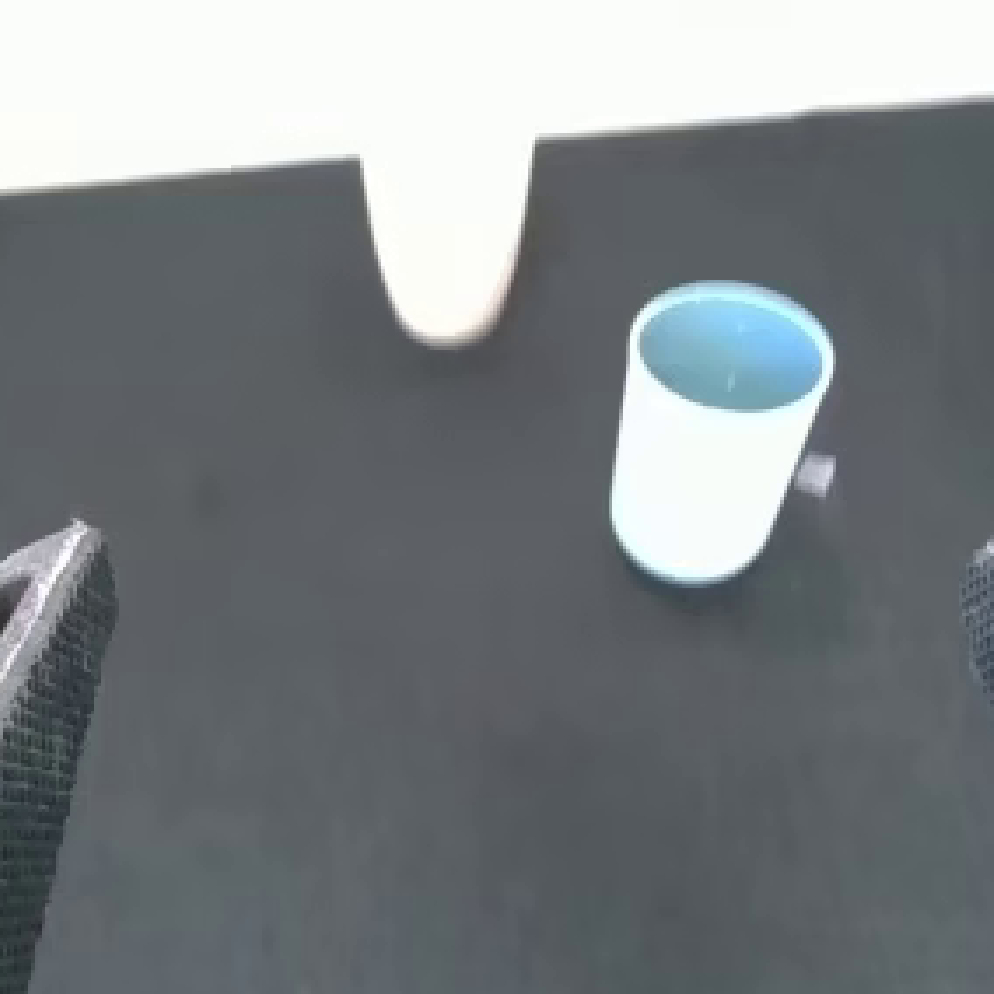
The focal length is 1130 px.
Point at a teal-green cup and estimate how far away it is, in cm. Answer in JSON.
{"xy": [712, 428], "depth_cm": 38.5}
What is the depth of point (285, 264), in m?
0.603
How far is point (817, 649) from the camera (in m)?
0.441
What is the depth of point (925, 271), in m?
0.577
